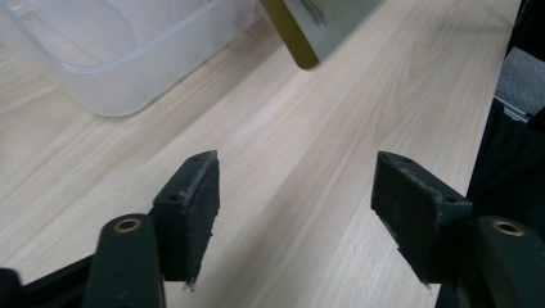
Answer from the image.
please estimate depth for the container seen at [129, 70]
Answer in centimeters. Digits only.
14.1
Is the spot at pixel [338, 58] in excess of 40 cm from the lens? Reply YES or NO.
NO.
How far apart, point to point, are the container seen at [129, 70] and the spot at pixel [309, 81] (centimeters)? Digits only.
12.8
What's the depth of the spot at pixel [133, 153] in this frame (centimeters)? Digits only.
16.6
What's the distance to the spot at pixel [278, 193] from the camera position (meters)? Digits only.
0.169
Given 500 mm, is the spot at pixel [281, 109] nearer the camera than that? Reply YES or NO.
YES.
